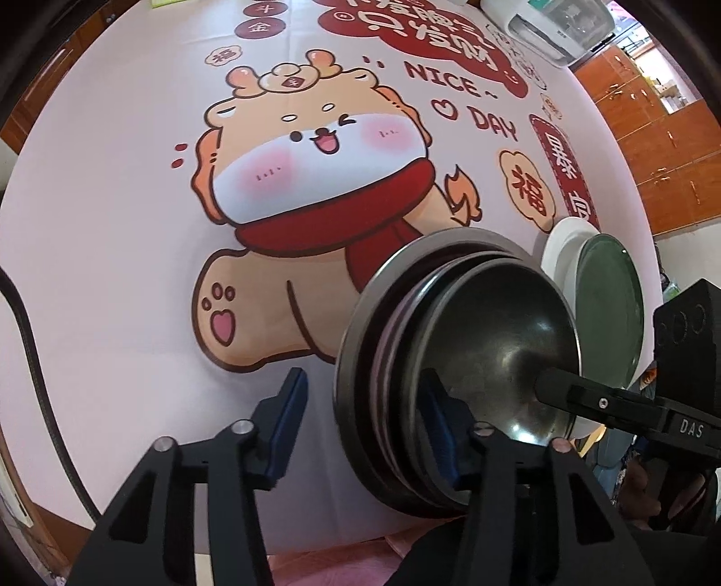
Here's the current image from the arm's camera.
If you measured from the camera, would the spot at pixel <337, 329> or the spot at pixel <517, 307> be closer?
Answer:
spot at pixel <517, 307>
Would the spot at pixel <517, 457> be more than 5 cm from the camera in this shot?
Answer:
Yes.
Estimate, in the real 3D scene, the distance from the spot at pixel <370, 194> to the spot at pixel <472, 349>. Measure in cm. Roughly is fine. Just the number.
Answer:
11
Can you tell if the spot at pixel <550, 145> is closer to the camera than the spot at pixel <370, 194>?
Answer:
No.
Using depth, how far is the spot at pixel <517, 457> from the spot at pixel <337, 329>? Measure in cm. Roughly is fine. Just the number.
Answer:
11
